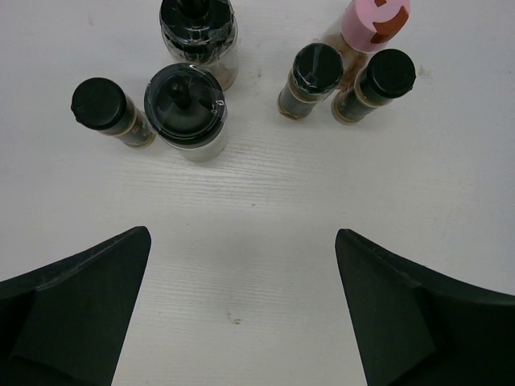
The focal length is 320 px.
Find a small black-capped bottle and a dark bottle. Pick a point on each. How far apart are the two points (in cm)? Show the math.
Small black-capped bottle: at (102, 108), depth ≈ 23.8 cm
Dark bottle: at (315, 75), depth ≈ 24.8 cm
Offset in the image plane ≈ 16.7 cm
Depth offset = 24.8 − 23.8 = 1.0 cm
Distance = √(offset in the image plane² + depth offset²) = √(16.7² + 1.0²) = 16.7 cm
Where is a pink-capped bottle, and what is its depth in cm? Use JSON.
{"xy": [368, 23], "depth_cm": 25.0}
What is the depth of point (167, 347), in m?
0.339
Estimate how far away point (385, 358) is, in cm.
9.5
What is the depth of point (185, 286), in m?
0.341
